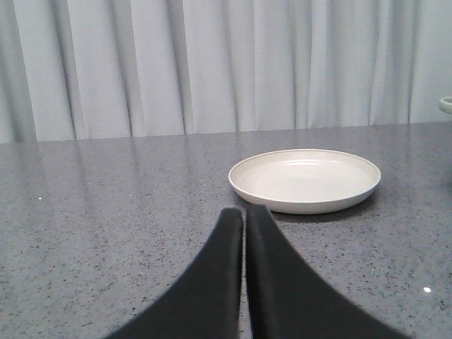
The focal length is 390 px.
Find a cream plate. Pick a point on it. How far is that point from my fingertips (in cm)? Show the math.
Where the fingertips would meet: at (240, 230), depth ~ 12.0 cm
Cream plate: at (297, 180), depth ~ 53.4 cm
Ahead = object depth - fingertip depth = 53.4 - 12.0 = 41.4 cm
Right of the fingertips ~ 7.9 cm
Down from the fingertips ~ 3.5 cm
Distance = sqrt(ahead**2 + right**2 + down**2) = sqrt(41.4**2 + 7.9**2 + 3.5**2) = 42.3 cm
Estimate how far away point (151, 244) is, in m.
0.413
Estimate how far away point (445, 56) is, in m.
0.790
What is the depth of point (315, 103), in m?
0.838
